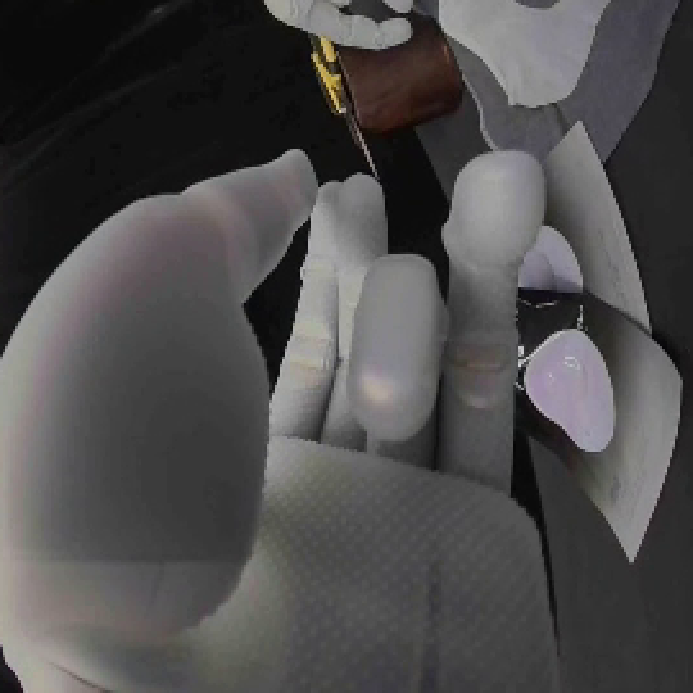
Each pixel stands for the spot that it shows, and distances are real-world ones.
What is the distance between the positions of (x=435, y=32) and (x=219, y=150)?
0.646 m

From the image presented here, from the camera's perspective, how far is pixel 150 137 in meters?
0.782

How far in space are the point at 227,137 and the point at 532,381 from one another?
0.784m

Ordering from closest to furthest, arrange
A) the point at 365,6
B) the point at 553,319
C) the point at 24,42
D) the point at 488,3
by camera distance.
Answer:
1. the point at 488,3
2. the point at 553,319
3. the point at 365,6
4. the point at 24,42

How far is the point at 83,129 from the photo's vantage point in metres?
0.814

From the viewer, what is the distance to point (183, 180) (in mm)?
747

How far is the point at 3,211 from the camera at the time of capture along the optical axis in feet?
2.613

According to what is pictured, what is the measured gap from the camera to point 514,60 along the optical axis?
0.686 ft

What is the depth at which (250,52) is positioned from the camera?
0.802 metres

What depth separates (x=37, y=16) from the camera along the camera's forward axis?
61.5 centimetres

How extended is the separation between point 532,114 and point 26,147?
1547 millimetres

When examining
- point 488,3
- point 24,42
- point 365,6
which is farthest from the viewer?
point 24,42

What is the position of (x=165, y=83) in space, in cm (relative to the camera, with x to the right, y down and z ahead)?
(-51.8, -63.7, 81.1)

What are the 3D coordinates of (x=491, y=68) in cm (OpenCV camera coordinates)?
(12.7, -16.6, 23.4)

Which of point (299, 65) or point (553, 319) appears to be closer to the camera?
point (553, 319)

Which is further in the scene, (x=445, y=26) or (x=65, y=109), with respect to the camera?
(x=65, y=109)

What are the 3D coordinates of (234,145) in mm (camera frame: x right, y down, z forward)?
(-261, -396, 756)

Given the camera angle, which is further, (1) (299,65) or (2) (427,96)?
(1) (299,65)

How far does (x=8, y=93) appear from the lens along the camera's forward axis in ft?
2.442

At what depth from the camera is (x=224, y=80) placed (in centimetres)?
79.3

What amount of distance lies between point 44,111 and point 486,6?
1518 millimetres

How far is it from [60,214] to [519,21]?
115.7cm

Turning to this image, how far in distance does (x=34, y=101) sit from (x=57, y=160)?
0.395 metres
